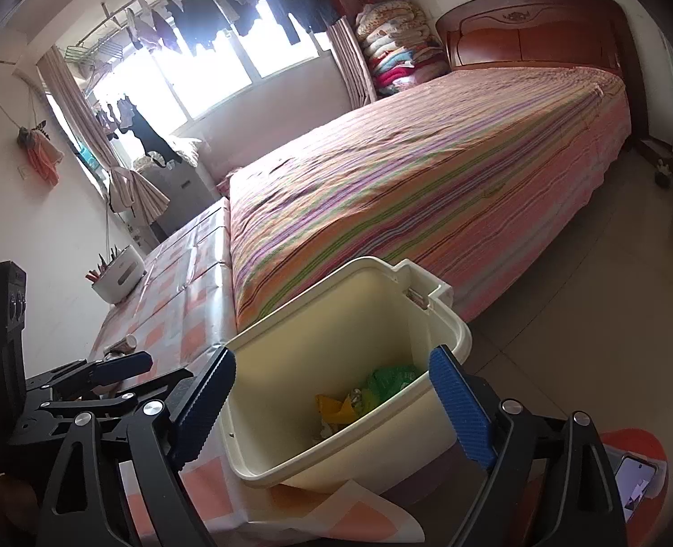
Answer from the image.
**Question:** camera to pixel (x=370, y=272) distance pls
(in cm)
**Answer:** I'd estimate 30.1 cm.

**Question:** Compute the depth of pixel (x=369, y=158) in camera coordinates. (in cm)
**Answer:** I'd say 55.3 cm.

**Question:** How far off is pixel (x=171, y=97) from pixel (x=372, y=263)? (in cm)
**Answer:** That's roughly 289.5 cm.

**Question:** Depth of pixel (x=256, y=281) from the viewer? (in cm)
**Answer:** Maybe 39.8 cm.

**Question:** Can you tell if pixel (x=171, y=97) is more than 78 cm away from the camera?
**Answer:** yes

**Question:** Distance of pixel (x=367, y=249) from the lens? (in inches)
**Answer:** 16.4 in from the camera.

